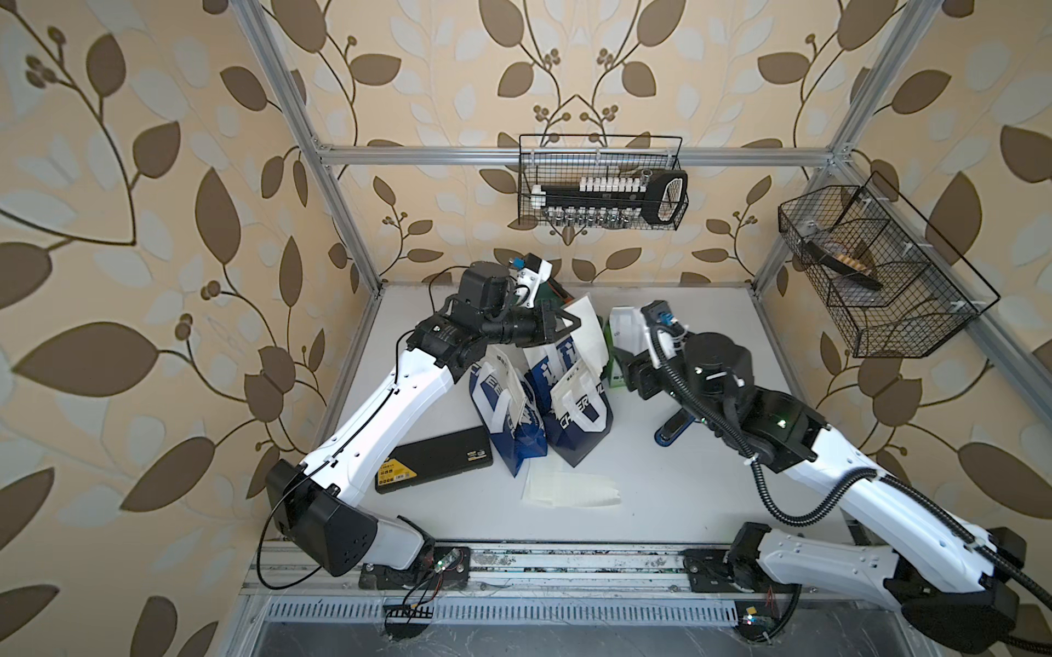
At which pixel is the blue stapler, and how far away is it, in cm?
(665, 436), 90.9 cm
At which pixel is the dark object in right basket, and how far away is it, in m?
(839, 268), 0.753 m
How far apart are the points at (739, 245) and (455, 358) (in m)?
0.98
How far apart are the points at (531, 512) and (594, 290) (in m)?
0.66
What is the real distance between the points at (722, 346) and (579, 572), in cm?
55.4
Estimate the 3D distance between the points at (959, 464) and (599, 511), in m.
0.62
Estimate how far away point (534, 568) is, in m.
0.77
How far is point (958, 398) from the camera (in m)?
0.67
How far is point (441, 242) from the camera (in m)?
1.15
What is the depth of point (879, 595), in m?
0.48
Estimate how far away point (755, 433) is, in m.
0.45
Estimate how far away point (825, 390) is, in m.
0.98
